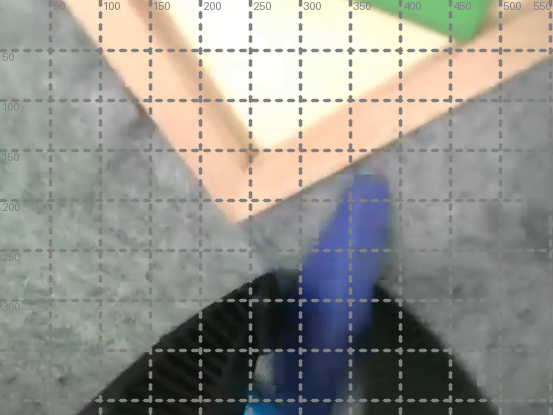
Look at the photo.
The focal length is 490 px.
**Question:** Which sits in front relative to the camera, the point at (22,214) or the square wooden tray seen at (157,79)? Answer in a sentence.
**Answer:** Of the point at (22,214) and the square wooden tray seen at (157,79), the one in front from the camera's view is the square wooden tray seen at (157,79).

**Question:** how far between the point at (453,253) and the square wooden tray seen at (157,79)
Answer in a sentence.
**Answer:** The 3D distance between the point at (453,253) and the square wooden tray seen at (157,79) comes to 0.07m.

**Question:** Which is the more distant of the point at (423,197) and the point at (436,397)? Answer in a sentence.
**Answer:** Between the point at (423,197) and the point at (436,397), the one lying at greater depth is the point at (423,197).

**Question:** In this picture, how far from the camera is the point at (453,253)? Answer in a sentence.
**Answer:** From the viewpoint of this photo, the point at (453,253) is 0.11m away.

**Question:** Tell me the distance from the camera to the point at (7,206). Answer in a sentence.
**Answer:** The distance from the camera to the point at (7,206) is 0.12m.

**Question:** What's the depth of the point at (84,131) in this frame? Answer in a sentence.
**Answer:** From the viewpoint of this photo, the point at (84,131) is 0.11m away.

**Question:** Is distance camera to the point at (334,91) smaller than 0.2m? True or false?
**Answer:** true

